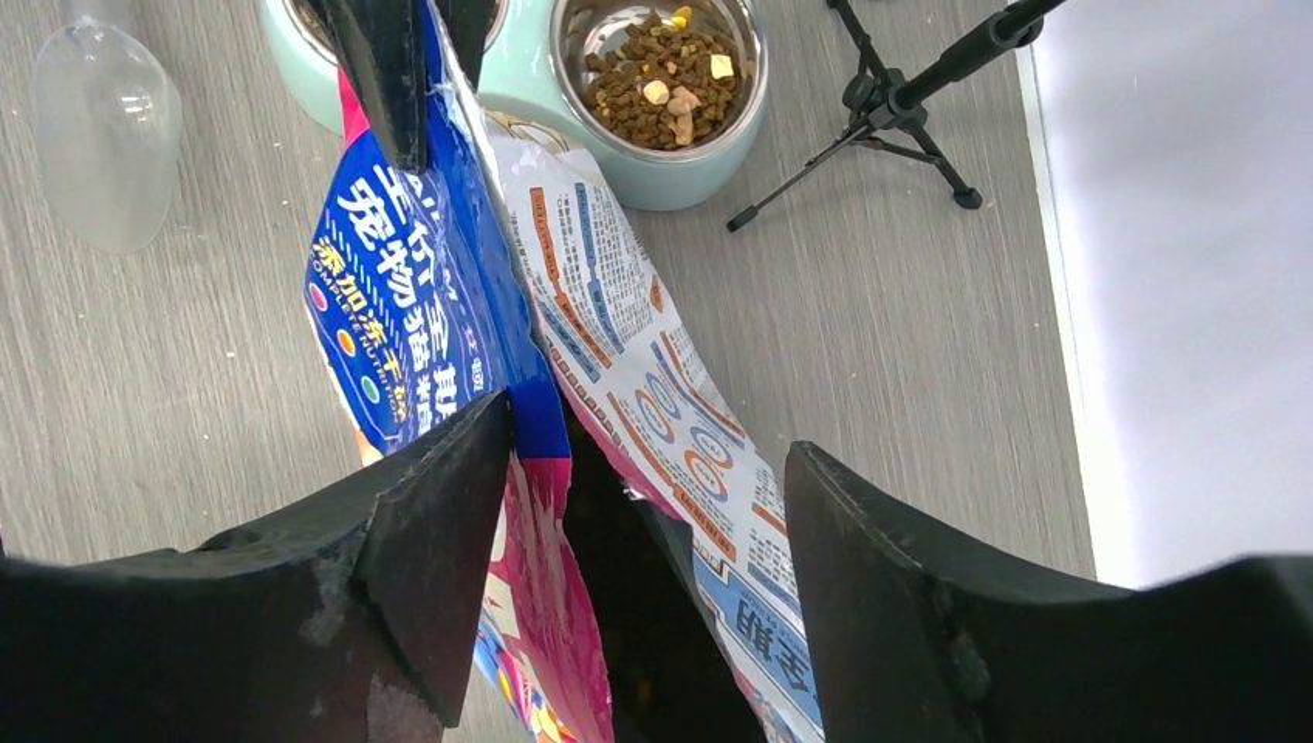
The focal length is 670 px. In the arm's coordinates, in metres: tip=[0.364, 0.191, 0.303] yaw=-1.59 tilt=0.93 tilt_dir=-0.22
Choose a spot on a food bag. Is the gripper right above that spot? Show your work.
Food bag: at (485, 287)
Going straight down, the gripper lands at: (536, 409)
Offset right in the picture ≈ -0.035 m
Offset up in the picture ≈ 0.035 m
Picture right, in the arm's axes = (cos(yaw), sin(yaw)) = (cos(-1.59), sin(-1.59)) = (-0.019, -1.000)
Picture up, in the arm's axes = (-sin(yaw), cos(yaw)) = (1.000, -0.019)
Move = offset right * picture right + offset up * picture up = -0.035 * (-0.019, -1.000) + 0.035 * (1.000, -0.019) = (0.036, 0.034) m
Goal = tip + move = (0.364, 0.191) + (0.036, 0.034) = (0.400, 0.225) m
Length of the move = sqrt(0.036^2 + 0.034^2) = 0.050 m
Lined up (within 0.02 m)? 0.050 >= 0.02, so no
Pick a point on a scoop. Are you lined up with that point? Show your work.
Scoop: at (107, 101)
Going straight down, the gripper lands at: (536, 409)
Offset right in the picture ≈ -0.237 m
Offset up in the picture ≈ 0.170 m
Picture right, in the arm's axes = (cos(yaw), sin(yaw)) = (cos(-1.59), sin(-1.59)) = (-0.019, -1.000)
Picture up, in the arm's axes = (-sin(yaw), cos(yaw)) = (1.000, -0.019)
Move = offset right * picture right + offset up * picture up = -0.237 * (-0.019, -1.000) + 0.170 * (1.000, -0.019) = (0.175, 0.234) m
Goal = tip + move = (0.364, 0.191) + (0.175, 0.234) = (0.539, 0.425) m
Length of the move = sqrt(0.175^2 + 0.234^2) = 0.292 m
Lined up (within 0.02 m)? 0.292 >= 0.02, so no
